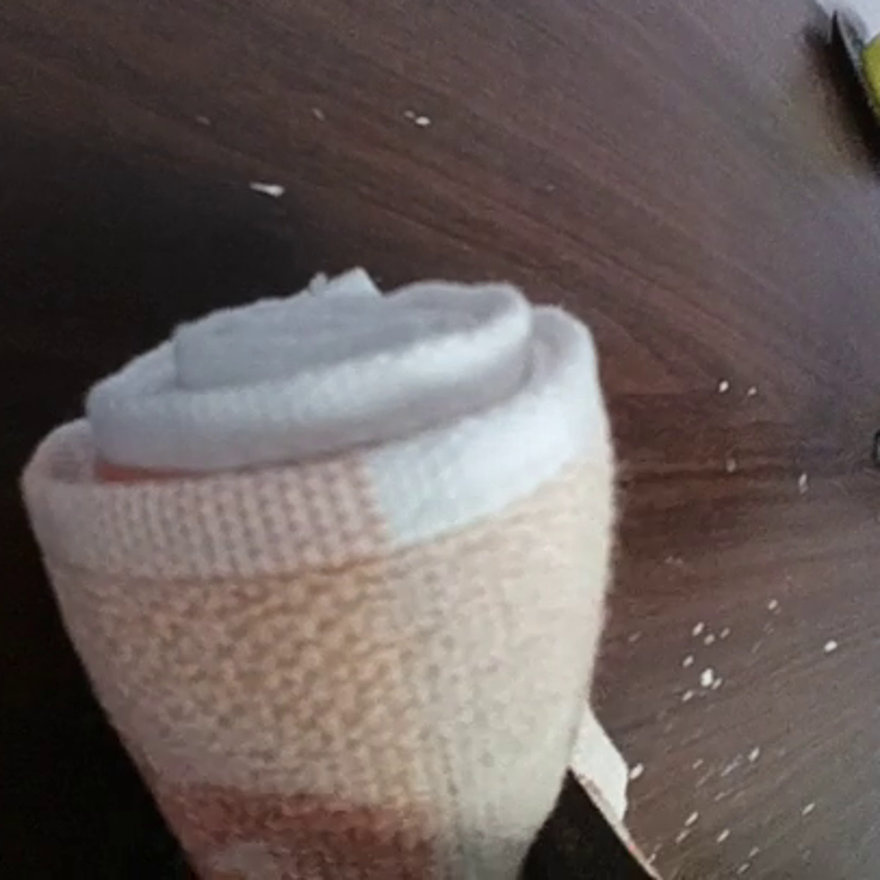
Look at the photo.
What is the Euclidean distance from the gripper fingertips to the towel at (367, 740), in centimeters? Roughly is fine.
4
